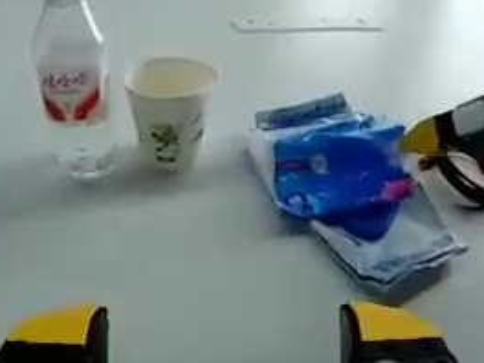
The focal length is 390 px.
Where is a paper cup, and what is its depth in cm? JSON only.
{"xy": [169, 132], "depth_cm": 29.9}
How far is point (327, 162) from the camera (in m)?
0.309
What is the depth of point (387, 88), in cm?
48.3
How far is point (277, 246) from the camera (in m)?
0.276
